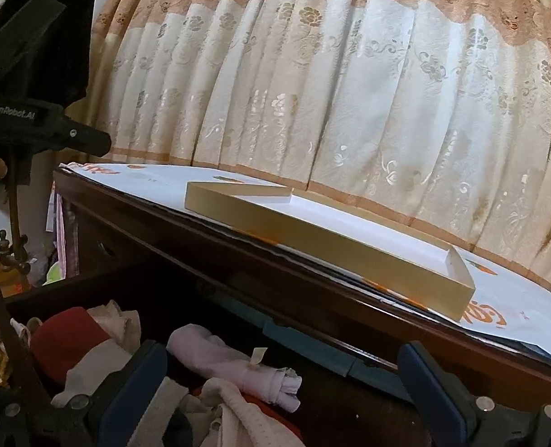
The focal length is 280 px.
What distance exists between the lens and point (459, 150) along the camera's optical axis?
589 mm

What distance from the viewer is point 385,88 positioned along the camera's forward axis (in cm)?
66.9

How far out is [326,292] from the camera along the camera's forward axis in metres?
0.201

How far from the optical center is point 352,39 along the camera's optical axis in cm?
67.2

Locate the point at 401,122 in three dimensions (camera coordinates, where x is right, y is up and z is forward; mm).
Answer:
(328, 279, 653)

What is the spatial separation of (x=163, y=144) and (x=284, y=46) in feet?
1.861

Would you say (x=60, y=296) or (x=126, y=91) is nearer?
(x=60, y=296)

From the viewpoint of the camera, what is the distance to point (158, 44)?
976 mm

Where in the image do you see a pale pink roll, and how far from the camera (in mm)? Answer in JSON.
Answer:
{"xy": [233, 367], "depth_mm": 221}

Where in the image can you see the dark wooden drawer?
(7, 313)

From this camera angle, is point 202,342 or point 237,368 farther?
point 202,342

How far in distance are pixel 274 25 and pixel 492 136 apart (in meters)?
0.723

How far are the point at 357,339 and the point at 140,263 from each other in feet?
0.843

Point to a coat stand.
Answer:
[11,245]

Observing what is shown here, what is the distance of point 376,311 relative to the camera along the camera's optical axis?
0.604 ft

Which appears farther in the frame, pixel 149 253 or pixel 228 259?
pixel 149 253

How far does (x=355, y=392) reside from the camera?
27.5 centimetres

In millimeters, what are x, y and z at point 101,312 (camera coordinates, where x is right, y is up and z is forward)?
(-174, -82, 227)

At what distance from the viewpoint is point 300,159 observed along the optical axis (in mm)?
812

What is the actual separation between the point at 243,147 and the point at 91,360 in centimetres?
83.4
